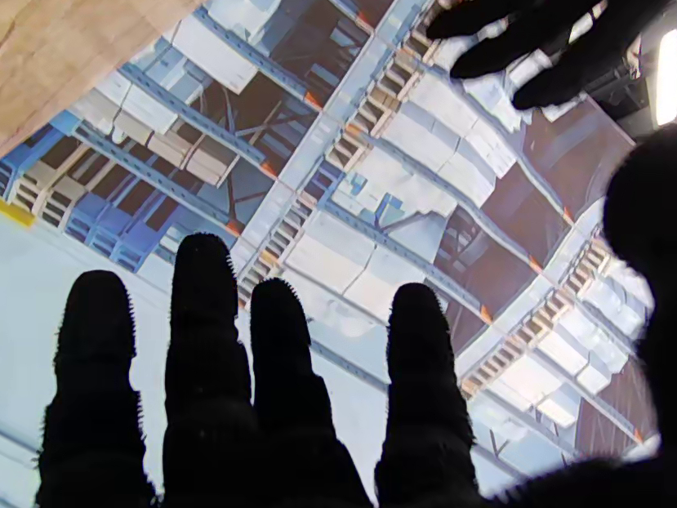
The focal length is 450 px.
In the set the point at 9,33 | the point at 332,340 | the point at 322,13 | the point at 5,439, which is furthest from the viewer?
the point at 322,13

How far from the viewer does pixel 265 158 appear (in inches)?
21.95

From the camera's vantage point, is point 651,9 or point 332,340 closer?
point 651,9

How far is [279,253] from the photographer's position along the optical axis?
52.4 cm

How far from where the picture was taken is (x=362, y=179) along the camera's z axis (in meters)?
0.625

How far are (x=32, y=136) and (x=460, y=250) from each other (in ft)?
1.850

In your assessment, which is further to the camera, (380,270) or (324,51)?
(324,51)

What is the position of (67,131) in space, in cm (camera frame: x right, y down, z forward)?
(-29.1, -13.2, 44.7)

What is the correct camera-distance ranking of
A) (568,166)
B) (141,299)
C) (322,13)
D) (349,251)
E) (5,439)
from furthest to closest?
1. (568,166)
2. (322,13)
3. (349,251)
4. (141,299)
5. (5,439)

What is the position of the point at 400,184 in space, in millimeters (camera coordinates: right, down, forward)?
(88, -102, 659)

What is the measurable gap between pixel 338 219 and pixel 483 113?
421 mm

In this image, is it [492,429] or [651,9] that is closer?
[651,9]

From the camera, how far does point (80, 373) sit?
102mm

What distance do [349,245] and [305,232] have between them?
63 millimetres

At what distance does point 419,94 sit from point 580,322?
45.5 cm

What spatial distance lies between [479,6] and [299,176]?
34.9 cm

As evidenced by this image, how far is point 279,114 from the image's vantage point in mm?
593

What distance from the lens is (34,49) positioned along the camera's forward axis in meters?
0.319

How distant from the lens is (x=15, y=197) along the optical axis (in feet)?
1.327

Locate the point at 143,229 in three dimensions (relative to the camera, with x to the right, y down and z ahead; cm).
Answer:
(-20.7, -2.6, 45.3)

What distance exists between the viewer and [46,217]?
1.351 feet

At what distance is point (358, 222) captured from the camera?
597 mm

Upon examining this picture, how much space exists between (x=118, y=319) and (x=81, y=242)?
36.9 cm
